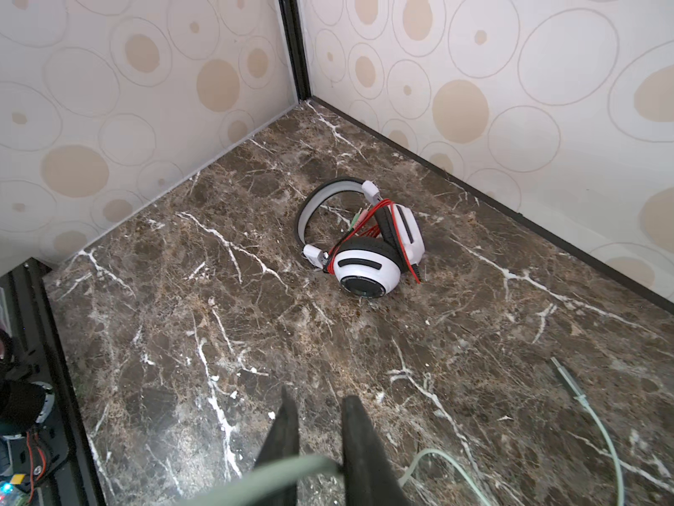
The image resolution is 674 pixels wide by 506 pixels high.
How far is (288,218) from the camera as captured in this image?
1.803ft

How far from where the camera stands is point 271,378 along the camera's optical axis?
1.329 feet

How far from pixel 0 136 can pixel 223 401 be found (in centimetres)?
54.2

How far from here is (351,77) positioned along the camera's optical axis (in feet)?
2.11

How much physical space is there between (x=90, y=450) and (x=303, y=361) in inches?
12.58

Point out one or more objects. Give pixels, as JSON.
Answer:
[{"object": "pale cable", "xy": [311, 468]}]

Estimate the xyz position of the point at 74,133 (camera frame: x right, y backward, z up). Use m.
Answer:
(-0.489, -0.496, 0.207)

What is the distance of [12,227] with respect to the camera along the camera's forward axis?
1.653ft

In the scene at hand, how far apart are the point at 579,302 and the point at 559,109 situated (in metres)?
0.26

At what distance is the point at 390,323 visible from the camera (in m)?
0.43

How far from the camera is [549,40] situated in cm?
36.9

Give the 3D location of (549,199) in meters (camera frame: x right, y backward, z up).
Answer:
(0.349, -0.490, 0.083)

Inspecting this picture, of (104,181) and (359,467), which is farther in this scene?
(104,181)

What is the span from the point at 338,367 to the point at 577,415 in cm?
29.2

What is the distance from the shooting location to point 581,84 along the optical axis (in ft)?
1.22

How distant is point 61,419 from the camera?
0.39m

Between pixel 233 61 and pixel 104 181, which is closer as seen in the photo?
pixel 104 181

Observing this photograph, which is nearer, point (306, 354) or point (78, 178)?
point (306, 354)
